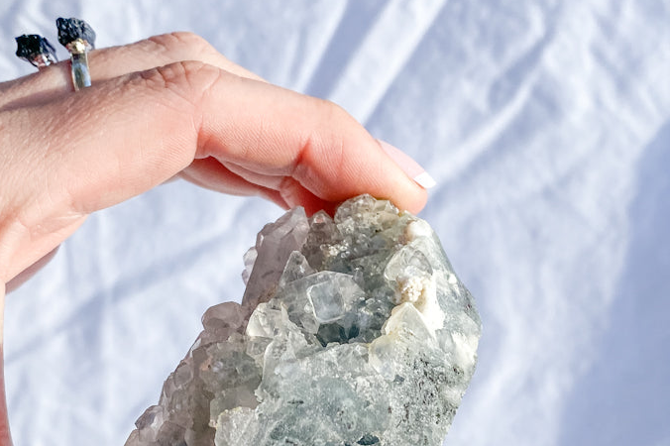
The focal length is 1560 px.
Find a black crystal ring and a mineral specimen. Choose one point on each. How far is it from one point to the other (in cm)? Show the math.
Black crystal ring: pixel (77, 49), depth ≈ 34.0 cm
Mineral specimen: pixel (294, 435), depth ≈ 27.4 cm
Gap in the image plane ≈ 9.5 cm
Depth gap = 34.0 - 27.4 = 6.6 cm
Total distance = sqrt(gap in the image plane^2 + depth gap^2) = sqrt(9.5^2 + 6.6^2) = 11.6 cm
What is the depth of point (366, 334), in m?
0.28
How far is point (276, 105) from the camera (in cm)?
33.6
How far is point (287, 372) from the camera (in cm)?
27.3
